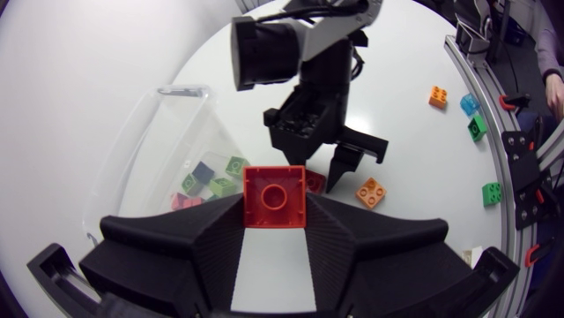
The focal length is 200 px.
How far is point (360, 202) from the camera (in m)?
0.250
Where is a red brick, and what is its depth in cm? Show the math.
Position in the image: (274, 196)
Edges: (274, 166), (274, 228)
Size in the image = 228 − 166 = 62 px
Real size ≈ 3.2 cm
Depth = focal length × real size / size in the image = 200 × 3.2 / 62 = 10.3 cm
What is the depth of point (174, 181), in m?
0.179
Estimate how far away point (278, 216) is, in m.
0.098
